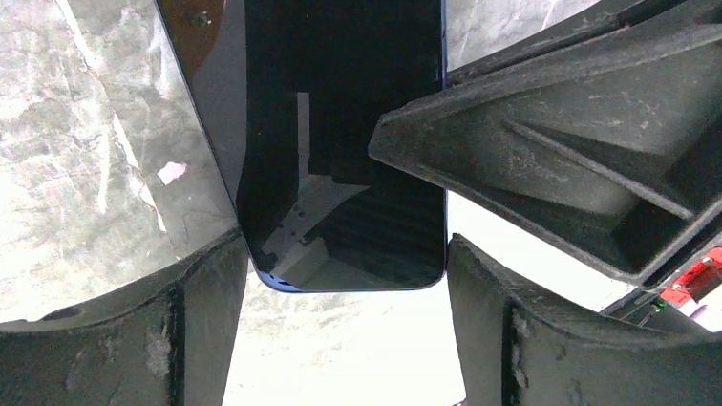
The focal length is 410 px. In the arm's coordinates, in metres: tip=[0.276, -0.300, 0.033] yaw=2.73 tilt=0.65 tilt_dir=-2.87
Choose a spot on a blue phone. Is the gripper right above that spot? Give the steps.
Blue phone: pixel (325, 131)
Spot straight below the gripper: (348, 239)
Offset right in the picture ≈ -0.009 m
Offset up in the picture ≈ 0.043 m
Picture right, in the arm's axes = (cos(yaw), sin(yaw)) = (cos(2.73), sin(2.73)) = (-0.916, 0.400)
Picture up, in the arm's axes = (-sin(yaw), cos(yaw)) = (-0.400, -0.916)
Move = offset right × picture right + offset up × picture up = -0.009 × (-0.916, 0.400) + 0.043 × (-0.400, -0.916) = (-0.009, -0.043) m
Target = tip + move = (0.276, -0.300) + (-0.009, -0.043) = (0.267, -0.343) m
Distance to move = √((-0.009)² + (-0.043)²) = 0.044 m
Lined up (within 0.02 m)? 0.044 ≥ 0.02, so no
